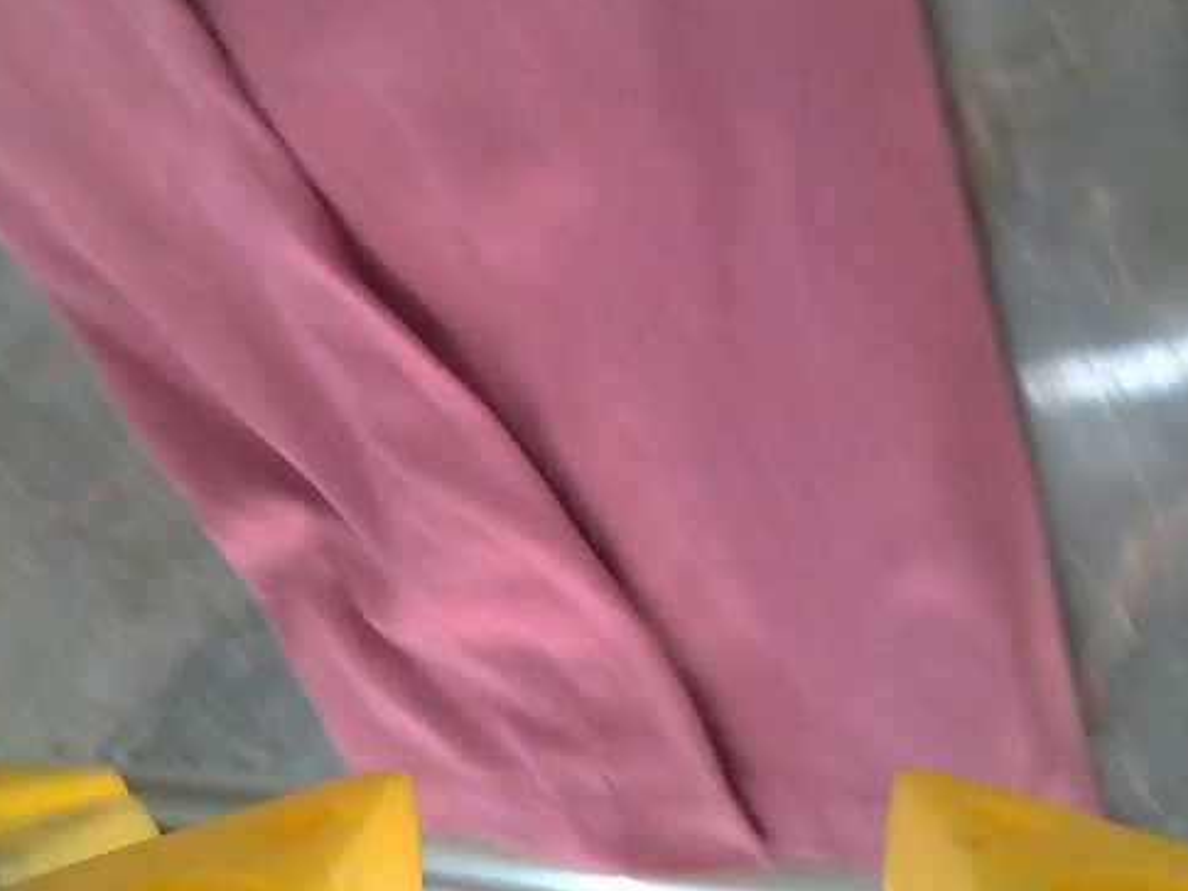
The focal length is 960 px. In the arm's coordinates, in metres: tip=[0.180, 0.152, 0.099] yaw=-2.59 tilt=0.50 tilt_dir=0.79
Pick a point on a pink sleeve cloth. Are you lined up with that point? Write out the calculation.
Pink sleeve cloth: pixel (499, 229)
Where the gripper would land: (893, 423)
Error right in the image ≈ -0.074 m
Error up in the image ≈ 0.022 m
Image right, in the arm's axes = (cos(yaw), sin(yaw)) = (cos(-2.59), sin(-2.59)) = (-0.852, -0.524)
Image up, in the arm's axes = (-sin(yaw), cos(yaw)) = (0.524, -0.852)
Move = error right × image right + error up × image up = -0.074 × (-0.852, -0.524) + 0.022 × (0.524, -0.852) = (0.075, 0.020) m
Target = tip + move = (0.180, 0.152) + (0.075, 0.020) = (0.255, 0.172) m
Length of the move = √(0.075² + 0.020²) = 0.078 m
Lined up (within 0.02 m)? 0.078 ≥ 0.02, so no
